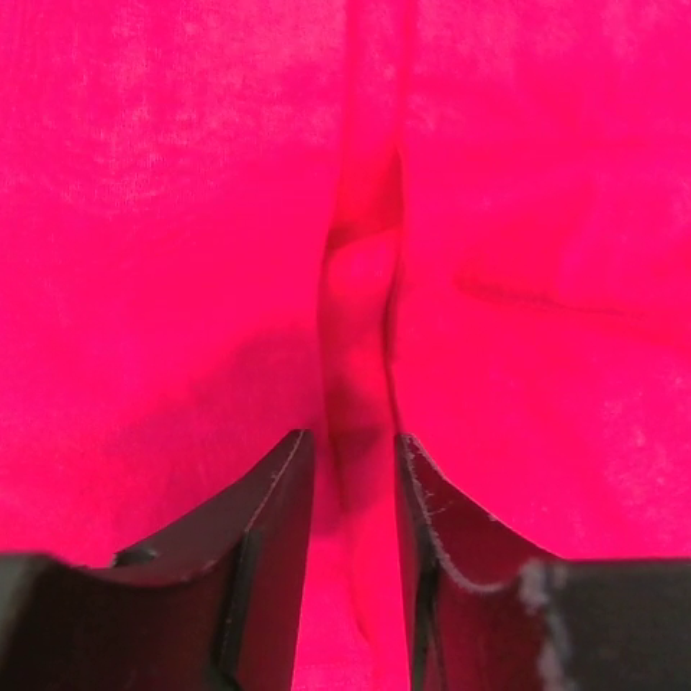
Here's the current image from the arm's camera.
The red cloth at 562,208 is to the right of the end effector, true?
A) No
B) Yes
B) Yes

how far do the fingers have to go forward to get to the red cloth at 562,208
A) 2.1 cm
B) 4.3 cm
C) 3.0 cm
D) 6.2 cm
B) 4.3 cm

